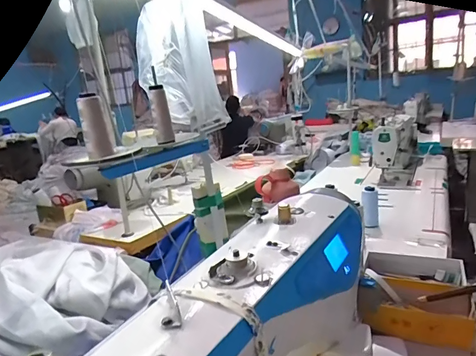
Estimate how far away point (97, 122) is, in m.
0.545
